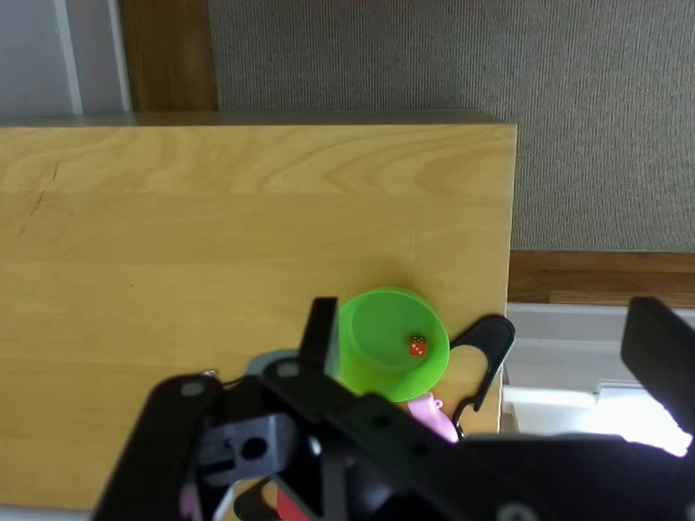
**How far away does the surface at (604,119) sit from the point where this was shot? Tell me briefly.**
I'd say 4.0 feet.

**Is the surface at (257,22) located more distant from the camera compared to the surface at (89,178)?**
Yes.

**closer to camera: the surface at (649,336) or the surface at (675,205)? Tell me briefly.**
That's the surface at (649,336).

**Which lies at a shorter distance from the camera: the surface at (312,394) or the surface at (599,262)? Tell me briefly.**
That would be the surface at (312,394).

